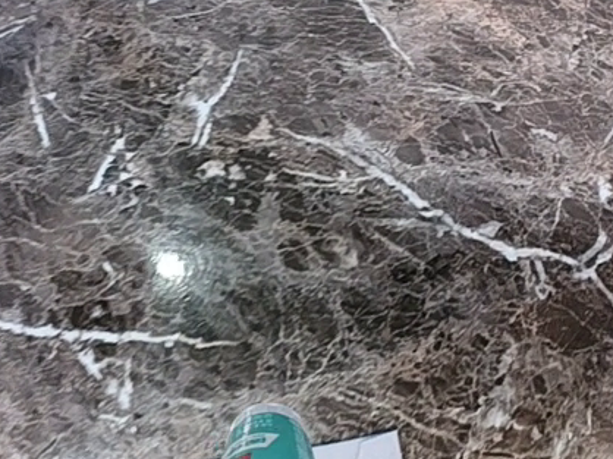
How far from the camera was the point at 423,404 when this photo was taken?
0.762ft

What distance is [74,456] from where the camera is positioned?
243 millimetres

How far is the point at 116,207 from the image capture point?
0.28 meters

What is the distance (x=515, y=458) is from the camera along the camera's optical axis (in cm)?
21.8

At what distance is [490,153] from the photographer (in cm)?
26.3

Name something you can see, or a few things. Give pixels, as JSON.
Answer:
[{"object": "teal label", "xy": [274, 445]}]

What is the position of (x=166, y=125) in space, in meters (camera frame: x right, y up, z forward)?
(-0.085, 0.064, 0.294)

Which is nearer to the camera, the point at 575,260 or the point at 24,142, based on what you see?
the point at 575,260

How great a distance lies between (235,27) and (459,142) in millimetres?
160

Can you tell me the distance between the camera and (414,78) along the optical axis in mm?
282

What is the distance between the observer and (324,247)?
261mm

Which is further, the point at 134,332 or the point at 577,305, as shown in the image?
the point at 134,332

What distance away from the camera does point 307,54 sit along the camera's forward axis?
0.968 feet

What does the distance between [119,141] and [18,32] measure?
6.47 inches

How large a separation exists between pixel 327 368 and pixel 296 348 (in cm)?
1.9

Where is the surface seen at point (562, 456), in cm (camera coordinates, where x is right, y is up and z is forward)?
(13.1, -11.3, 21.5)

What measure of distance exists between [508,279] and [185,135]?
19.8 cm

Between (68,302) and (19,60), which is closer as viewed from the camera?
(68,302)
